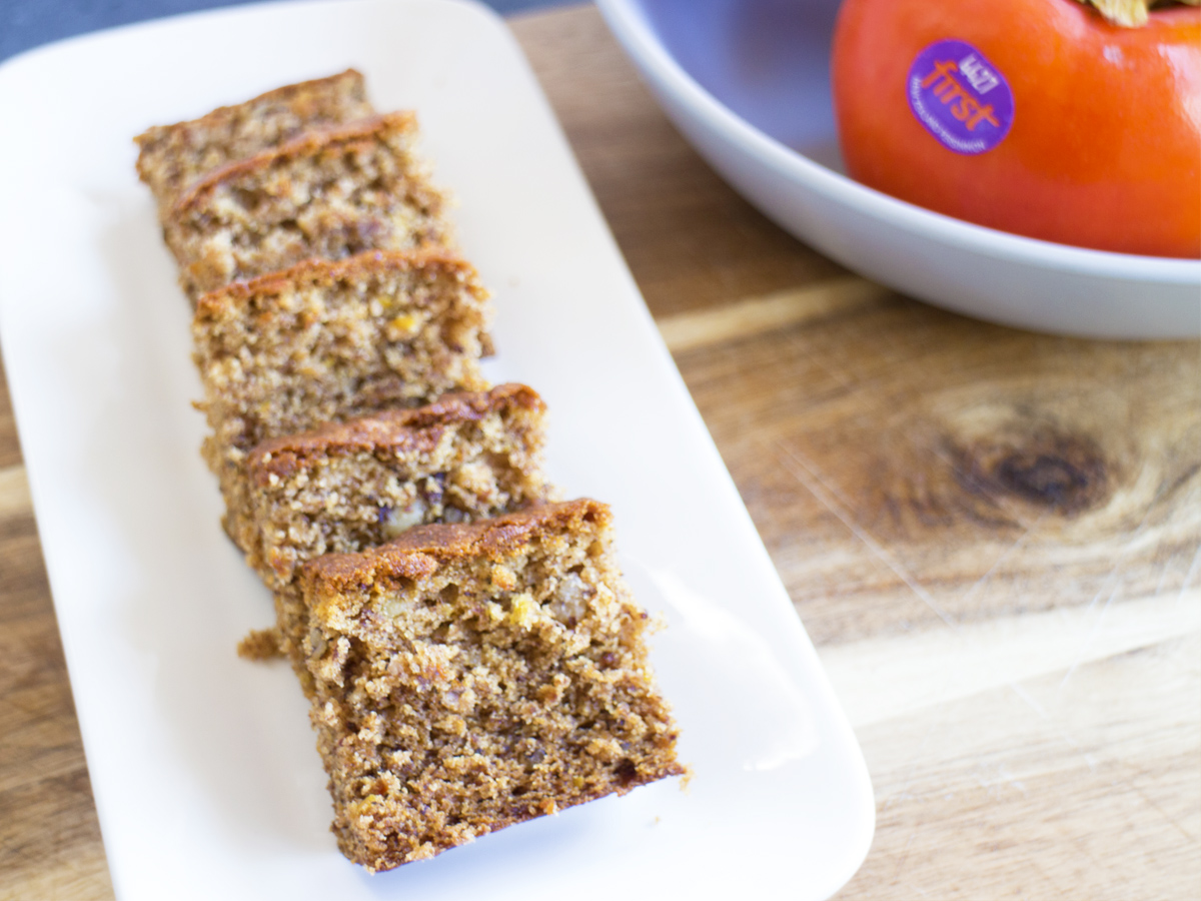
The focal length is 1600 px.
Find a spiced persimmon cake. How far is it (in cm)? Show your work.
Position in the image: (476, 680)
Edges: (322, 756), (636, 605)
Span in pixels = √((636 − 322)² + (756 − 605)²) = 348 px
Actual span ≈ 6.2 cm
Distance from the camera = focal length × actual span / span in pixels = 1600 × 6.2 / 348 = 28.5 cm
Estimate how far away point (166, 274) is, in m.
0.349
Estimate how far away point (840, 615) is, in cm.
32.5
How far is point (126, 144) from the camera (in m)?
0.363
